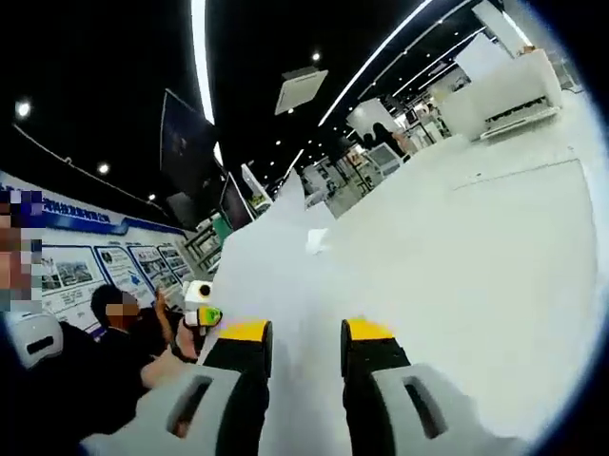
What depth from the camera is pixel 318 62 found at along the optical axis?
256.1cm

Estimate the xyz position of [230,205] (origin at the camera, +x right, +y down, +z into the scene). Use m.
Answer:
(-0.341, -0.115, 0.868)

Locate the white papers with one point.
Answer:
(285, 275)

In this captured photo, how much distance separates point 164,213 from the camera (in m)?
4.078

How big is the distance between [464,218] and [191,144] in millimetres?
909

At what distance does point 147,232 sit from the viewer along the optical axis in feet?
9.395

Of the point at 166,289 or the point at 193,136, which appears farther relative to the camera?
the point at 166,289

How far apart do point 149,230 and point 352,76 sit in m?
5.295

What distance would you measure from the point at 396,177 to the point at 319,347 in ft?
2.257

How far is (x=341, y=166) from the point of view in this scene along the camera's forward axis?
16.042ft

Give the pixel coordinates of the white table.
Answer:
[495,247]

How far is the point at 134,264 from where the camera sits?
188.6 cm

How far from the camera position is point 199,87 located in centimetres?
151.7

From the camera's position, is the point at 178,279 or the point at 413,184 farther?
the point at 178,279

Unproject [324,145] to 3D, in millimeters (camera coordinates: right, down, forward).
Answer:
(511, -2230, 4912)

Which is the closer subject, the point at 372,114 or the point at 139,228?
the point at 139,228

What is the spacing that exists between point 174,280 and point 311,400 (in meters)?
3.582

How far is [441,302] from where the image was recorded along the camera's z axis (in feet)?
0.409

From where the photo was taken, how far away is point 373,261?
26.9 centimetres
